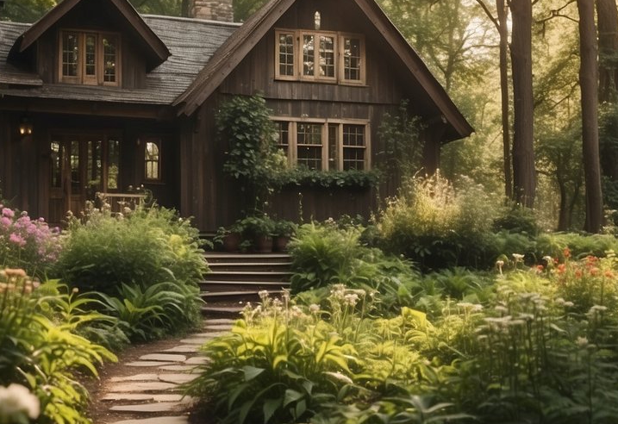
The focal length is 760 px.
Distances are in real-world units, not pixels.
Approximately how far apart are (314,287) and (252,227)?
12.7 feet

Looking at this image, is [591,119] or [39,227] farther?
[591,119]

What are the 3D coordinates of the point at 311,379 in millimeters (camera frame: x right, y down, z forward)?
(14, 1098, 4994)

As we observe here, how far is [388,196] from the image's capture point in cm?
1748

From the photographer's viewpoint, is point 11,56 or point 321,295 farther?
point 11,56

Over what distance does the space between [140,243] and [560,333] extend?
5.50 meters

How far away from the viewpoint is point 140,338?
26.9ft

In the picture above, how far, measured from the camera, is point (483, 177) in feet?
107

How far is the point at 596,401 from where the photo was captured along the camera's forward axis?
377 cm

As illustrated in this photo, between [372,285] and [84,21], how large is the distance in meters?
9.36

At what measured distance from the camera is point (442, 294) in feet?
32.6

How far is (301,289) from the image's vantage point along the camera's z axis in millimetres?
11395

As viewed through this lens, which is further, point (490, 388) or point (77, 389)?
point (77, 389)

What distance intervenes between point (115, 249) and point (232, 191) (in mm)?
7129

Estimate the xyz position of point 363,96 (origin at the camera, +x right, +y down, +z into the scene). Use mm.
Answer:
(1216, -2625, 17491)

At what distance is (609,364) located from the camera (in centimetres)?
418

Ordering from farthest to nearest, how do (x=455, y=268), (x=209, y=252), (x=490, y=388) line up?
(x=209, y=252) > (x=455, y=268) > (x=490, y=388)

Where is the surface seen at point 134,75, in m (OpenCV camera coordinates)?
(-3.79, -2.96, 16.36)

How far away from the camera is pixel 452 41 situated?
3162cm

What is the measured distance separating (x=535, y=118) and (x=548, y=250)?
16.0 meters

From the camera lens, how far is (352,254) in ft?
38.4

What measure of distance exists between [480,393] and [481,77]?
81.7ft

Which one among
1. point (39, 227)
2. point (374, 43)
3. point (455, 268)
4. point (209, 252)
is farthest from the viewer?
point (374, 43)
